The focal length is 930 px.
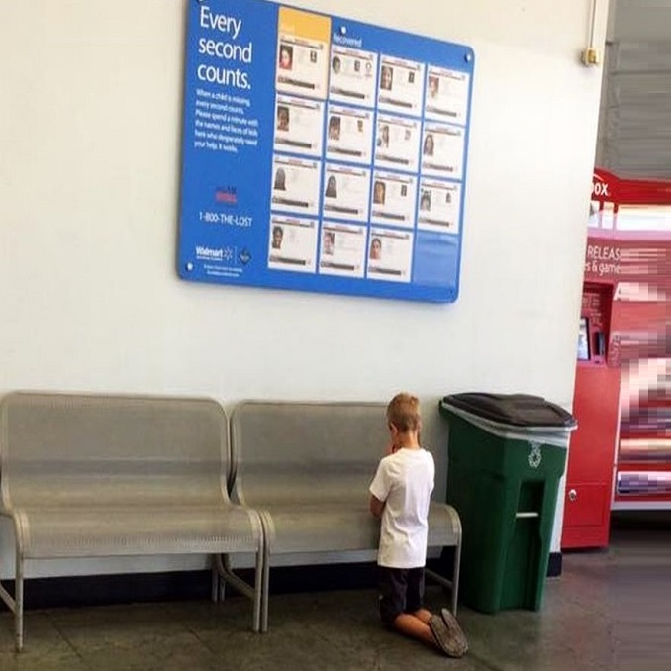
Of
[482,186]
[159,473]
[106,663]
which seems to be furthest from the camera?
[482,186]

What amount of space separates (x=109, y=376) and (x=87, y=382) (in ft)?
0.29

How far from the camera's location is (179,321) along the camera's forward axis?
387 centimetres

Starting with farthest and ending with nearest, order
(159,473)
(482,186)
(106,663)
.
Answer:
(482,186) → (159,473) → (106,663)

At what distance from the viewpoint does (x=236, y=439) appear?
391 cm

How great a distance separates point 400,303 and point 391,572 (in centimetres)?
128

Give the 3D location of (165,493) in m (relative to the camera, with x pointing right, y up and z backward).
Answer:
(-0.68, -0.63, -3.74)

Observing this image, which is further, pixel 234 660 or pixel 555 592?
pixel 555 592

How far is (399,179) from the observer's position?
4.24 metres

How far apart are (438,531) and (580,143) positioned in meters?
2.11

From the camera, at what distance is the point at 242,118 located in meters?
3.90

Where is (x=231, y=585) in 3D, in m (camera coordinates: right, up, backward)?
(-0.44, -1.05, -3.92)

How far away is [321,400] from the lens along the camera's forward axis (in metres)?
4.19

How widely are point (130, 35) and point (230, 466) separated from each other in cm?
179

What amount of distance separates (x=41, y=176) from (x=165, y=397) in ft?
3.27

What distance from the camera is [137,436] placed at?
3730mm

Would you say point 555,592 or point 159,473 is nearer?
point 159,473

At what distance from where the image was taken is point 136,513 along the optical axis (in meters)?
3.39

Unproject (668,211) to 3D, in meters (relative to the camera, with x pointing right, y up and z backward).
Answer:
(2.01, 0.75, -5.62)

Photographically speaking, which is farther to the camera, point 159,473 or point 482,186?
point 482,186

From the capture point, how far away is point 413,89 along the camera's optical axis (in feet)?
13.9

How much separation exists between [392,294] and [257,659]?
1.73 metres

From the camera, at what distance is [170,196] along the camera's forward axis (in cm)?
382
